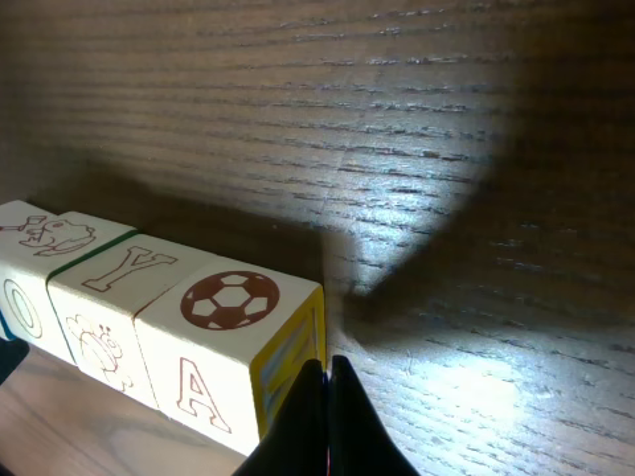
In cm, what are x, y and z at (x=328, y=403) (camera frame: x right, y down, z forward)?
(0.2, 2.9, 7.6)

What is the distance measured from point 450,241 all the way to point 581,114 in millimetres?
29

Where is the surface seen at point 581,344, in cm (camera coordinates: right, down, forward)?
(4.7, 1.9, 7.5)

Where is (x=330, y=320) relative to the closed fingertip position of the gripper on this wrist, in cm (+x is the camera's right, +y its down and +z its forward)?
(0.3, -1.5, 0.8)

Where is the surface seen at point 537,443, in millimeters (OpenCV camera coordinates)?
(46, 43, 89)

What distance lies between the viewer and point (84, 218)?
132 mm

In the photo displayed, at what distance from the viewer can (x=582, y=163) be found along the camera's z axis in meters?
0.063

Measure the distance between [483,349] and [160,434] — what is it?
14.9 cm

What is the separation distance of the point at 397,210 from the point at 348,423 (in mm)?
38

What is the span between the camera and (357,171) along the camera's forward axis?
82mm

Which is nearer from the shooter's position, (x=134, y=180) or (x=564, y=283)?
(x=564, y=283)

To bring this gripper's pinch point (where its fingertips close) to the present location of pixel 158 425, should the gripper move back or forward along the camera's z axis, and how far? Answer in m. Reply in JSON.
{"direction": "forward", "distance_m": 0.082}

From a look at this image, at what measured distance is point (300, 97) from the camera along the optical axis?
0.081 m

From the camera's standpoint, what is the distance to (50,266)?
10.8 centimetres

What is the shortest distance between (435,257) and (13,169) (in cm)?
14.3

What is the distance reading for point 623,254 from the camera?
0.215 feet

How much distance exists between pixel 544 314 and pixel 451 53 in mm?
48

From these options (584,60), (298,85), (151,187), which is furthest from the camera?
(151,187)

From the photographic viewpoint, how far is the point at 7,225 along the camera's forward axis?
130mm

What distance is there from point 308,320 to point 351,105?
1.86 inches

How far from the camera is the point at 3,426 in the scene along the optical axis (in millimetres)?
309

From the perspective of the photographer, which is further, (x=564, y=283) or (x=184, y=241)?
(x=184, y=241)

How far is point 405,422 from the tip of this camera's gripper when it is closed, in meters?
0.026

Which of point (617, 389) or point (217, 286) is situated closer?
point (617, 389)

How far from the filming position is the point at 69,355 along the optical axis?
0.379ft

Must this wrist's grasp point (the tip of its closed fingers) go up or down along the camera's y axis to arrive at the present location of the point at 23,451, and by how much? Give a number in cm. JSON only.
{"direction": "down", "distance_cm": 12.2}

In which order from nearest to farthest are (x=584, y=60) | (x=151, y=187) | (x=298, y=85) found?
(x=584, y=60)
(x=298, y=85)
(x=151, y=187)
